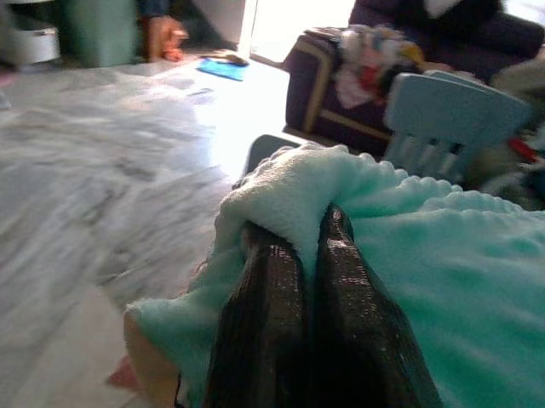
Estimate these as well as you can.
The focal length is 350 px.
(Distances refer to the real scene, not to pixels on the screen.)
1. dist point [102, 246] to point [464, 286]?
About 117.6 centimeters.
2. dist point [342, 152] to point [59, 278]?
About 109.8 centimeters.
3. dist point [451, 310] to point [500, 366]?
About 1.6 centimeters.
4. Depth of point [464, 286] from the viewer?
Point [464, 286] sits about 9.9 centimeters away.
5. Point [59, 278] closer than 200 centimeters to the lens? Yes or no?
yes
